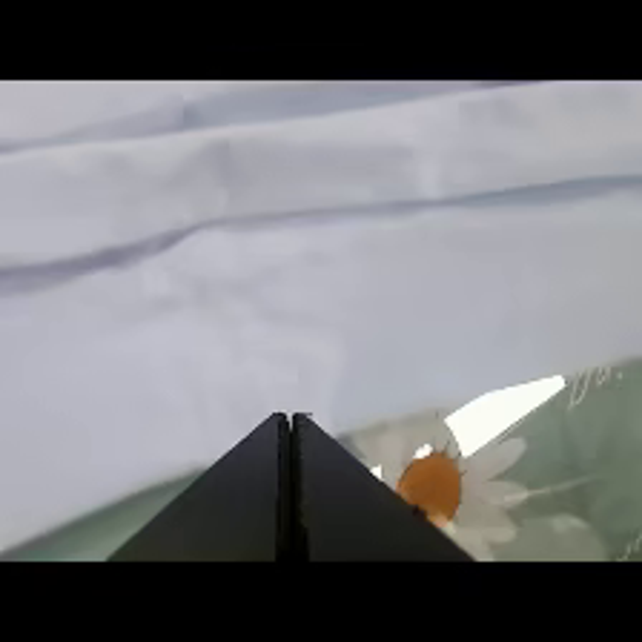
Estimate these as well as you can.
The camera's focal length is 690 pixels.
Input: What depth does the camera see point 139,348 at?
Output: 10.0 inches
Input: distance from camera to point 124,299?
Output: 9.9 inches
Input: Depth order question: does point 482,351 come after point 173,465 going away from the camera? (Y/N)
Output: Y
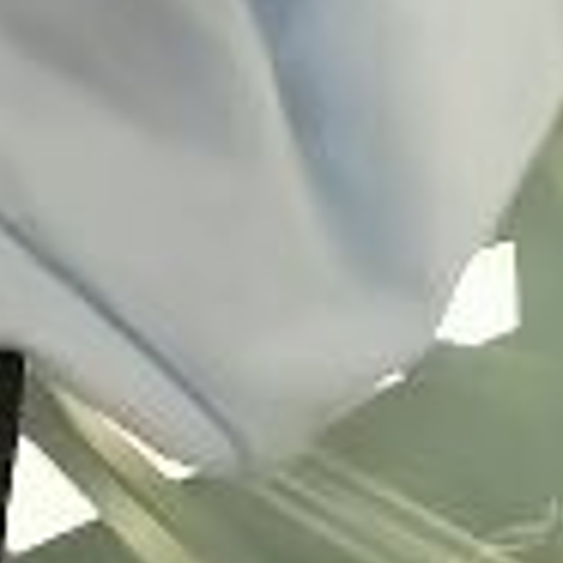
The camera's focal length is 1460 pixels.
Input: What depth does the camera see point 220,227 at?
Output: 10.5 inches
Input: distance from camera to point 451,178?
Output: 11.9 inches
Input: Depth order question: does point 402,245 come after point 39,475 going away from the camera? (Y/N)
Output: Y
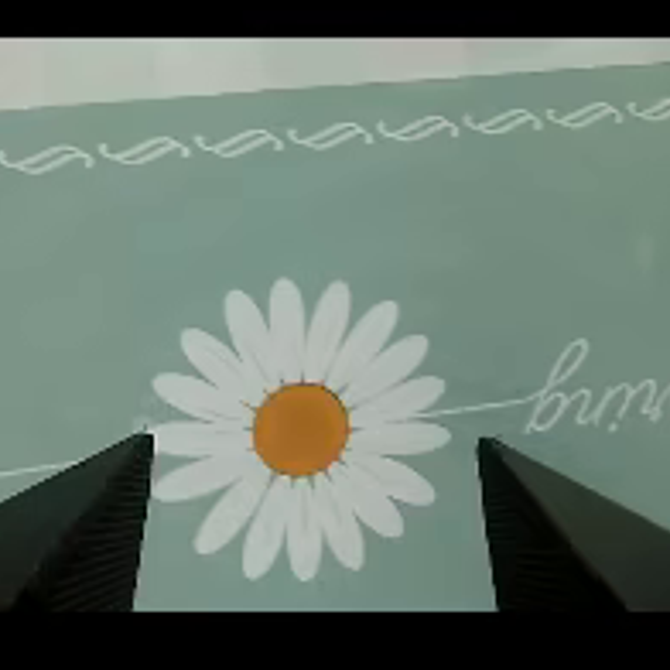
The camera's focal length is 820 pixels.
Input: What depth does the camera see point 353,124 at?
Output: 12.4 inches
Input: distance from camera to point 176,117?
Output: 11.9 inches
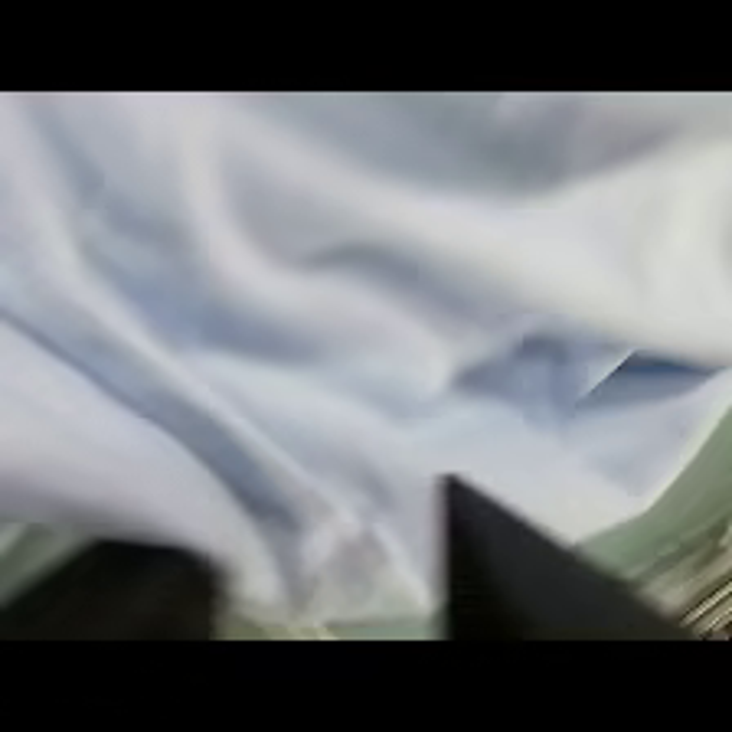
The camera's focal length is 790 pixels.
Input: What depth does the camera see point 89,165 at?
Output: 5.9 inches
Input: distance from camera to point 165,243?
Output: 6.6 inches
